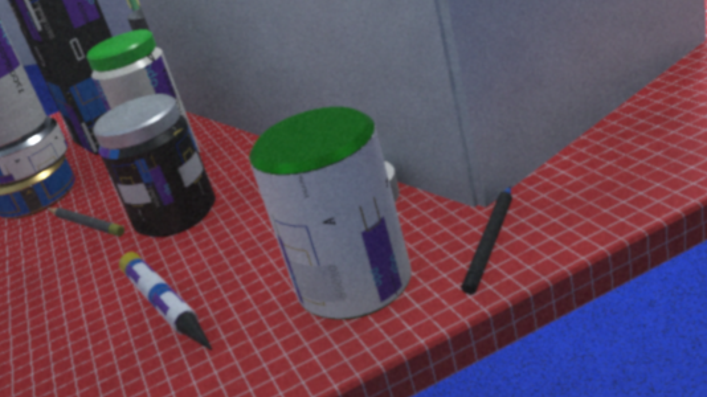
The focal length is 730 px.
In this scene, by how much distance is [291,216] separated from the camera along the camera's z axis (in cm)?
40.2

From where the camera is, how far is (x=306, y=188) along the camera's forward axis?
0.388 m

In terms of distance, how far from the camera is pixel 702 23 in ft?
2.074

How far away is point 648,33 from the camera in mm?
583

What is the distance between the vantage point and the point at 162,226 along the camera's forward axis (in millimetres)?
563

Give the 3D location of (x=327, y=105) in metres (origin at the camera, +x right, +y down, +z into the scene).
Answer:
(-0.021, -0.075, 0.581)

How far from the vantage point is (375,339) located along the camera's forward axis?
0.420 metres

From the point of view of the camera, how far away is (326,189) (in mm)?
389

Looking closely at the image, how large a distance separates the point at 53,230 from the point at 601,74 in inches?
18.65

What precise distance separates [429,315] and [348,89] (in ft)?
0.647

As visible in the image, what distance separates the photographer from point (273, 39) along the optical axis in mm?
590

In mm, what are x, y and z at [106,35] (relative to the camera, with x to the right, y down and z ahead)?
(-259, -172, 734)
